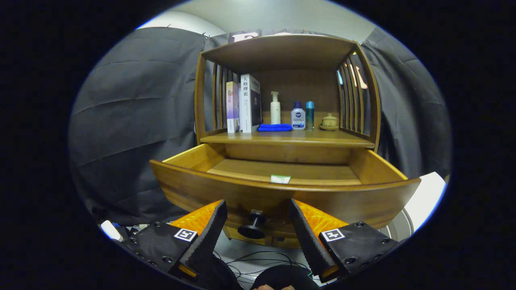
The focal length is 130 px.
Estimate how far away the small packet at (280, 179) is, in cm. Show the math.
Actual size ≈ 5.1 cm
Endpoints: (270, 178), (289, 180)
Size in the image = √((289 − 270)² + (180 − 178)²) = 19 px
Depth = focal length × actual size / size in the image = 130 × 5.1 / 19 = 34.9 cm
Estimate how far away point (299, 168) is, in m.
0.407
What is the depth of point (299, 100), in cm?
59.4
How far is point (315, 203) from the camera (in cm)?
13.2
